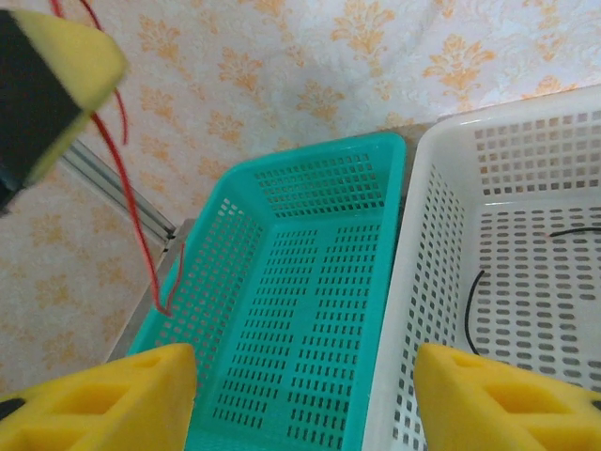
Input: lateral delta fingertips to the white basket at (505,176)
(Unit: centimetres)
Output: 20.9 centimetres right
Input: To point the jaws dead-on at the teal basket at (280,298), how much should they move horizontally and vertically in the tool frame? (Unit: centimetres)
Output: 3.1 centimetres left, 21.5 centimetres down
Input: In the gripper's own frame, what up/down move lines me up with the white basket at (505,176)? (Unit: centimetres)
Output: 5.0 centimetres down
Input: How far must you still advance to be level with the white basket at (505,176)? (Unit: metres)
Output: Roughly 0.294 metres
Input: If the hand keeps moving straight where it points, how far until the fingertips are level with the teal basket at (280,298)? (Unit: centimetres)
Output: Roughly 30.4 centimetres
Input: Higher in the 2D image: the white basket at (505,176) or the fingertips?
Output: The white basket at (505,176)
